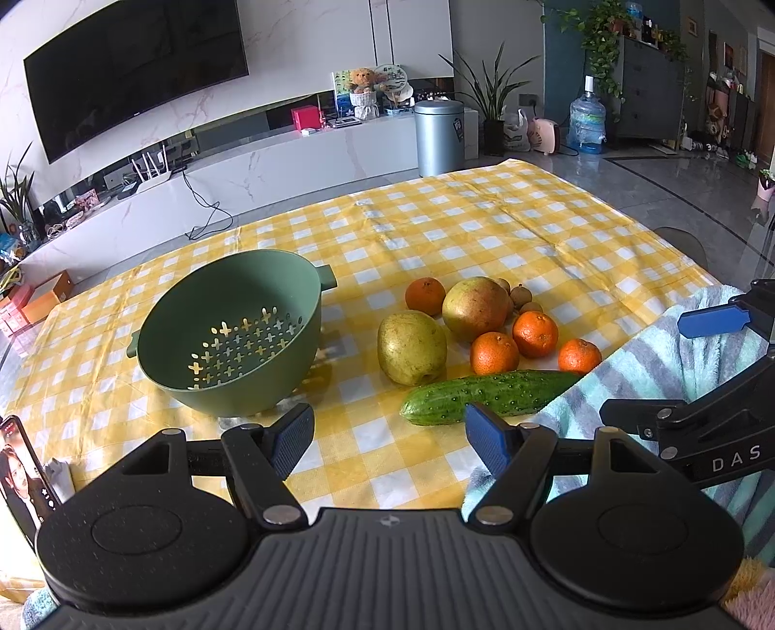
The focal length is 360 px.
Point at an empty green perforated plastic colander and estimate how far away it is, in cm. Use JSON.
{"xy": [227, 334], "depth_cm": 40.9}
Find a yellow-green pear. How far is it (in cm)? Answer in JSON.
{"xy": [412, 347], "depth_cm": 30.1}
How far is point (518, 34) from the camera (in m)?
1.729
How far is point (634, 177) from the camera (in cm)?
179.4
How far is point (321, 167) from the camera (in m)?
1.712
